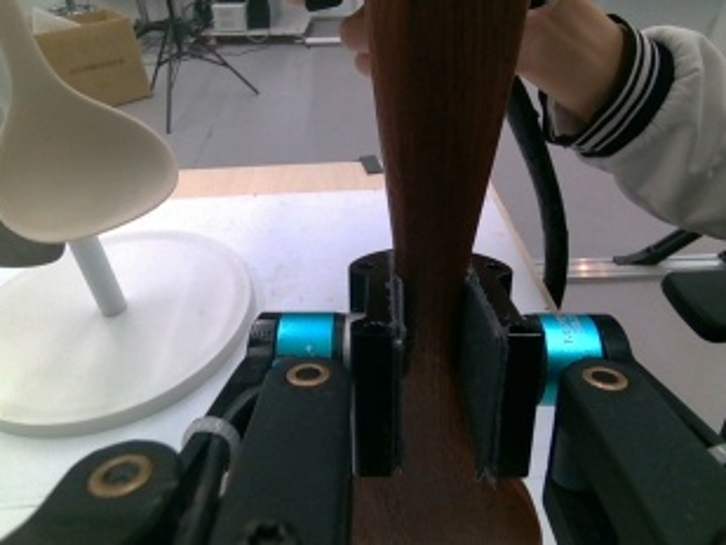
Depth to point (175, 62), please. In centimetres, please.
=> Approximately 295.1 cm
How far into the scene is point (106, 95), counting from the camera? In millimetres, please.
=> Approximately 2413 mm
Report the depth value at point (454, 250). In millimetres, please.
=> Approximately 82 mm
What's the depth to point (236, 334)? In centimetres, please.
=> Approximately 37.0 cm
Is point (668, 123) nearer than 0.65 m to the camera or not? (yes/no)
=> Yes
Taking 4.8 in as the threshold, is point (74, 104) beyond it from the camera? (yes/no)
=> Yes
